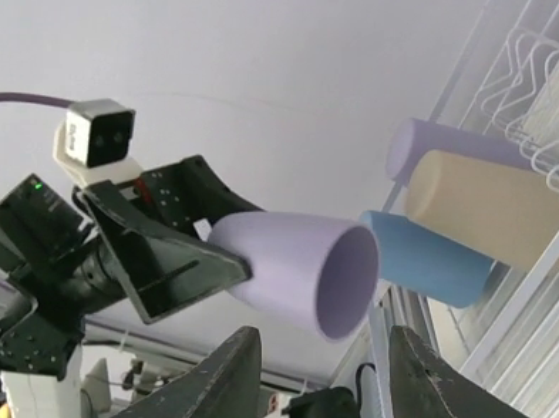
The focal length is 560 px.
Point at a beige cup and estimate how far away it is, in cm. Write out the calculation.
Pixel: (498, 209)
Endpoints: (466, 245), (503, 166)
Apparent size = √((503 - 466)² + (245 - 166)²) = 87 px
Physical size ≈ 6.9 cm
Distance = focal length · physical size / apparent size = 560 · 6.9 / 87 = 44.4 cm
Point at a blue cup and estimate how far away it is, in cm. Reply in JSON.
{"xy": [421, 262], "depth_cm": 55.1}
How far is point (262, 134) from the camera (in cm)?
71.4
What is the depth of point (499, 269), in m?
0.576
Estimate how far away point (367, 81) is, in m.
0.675
